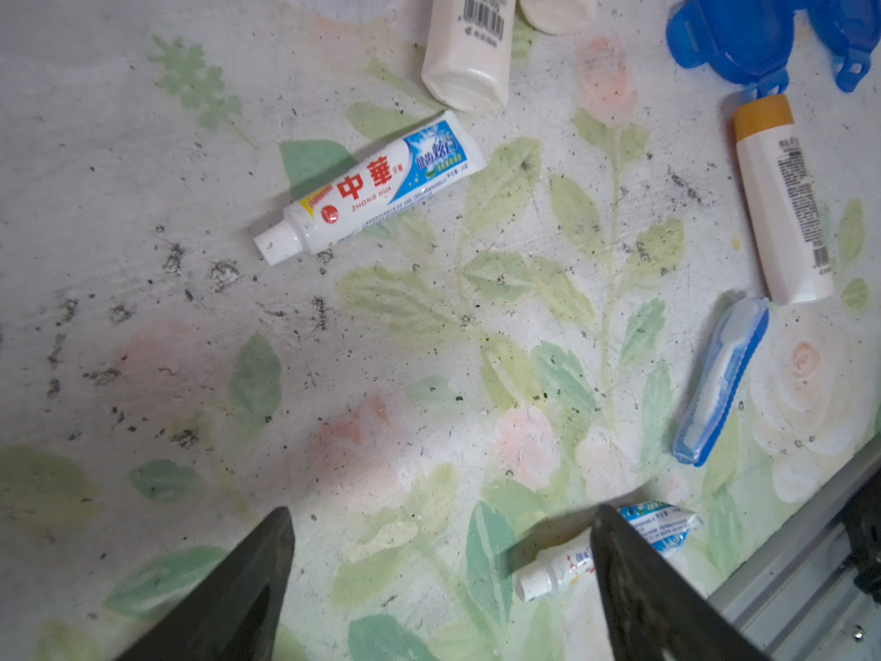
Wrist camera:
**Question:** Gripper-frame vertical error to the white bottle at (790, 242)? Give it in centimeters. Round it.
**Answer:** up 3

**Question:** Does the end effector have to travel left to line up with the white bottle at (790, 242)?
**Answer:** No.

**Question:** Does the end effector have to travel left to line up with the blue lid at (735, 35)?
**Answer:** No.

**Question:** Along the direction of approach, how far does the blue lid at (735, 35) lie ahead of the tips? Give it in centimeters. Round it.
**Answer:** 22

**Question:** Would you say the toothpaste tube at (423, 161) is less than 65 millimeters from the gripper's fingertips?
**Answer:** No.

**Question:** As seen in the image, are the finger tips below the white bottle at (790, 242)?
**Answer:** Yes.

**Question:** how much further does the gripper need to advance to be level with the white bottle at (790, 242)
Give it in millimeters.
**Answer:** 154

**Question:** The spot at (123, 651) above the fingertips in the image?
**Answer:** No.

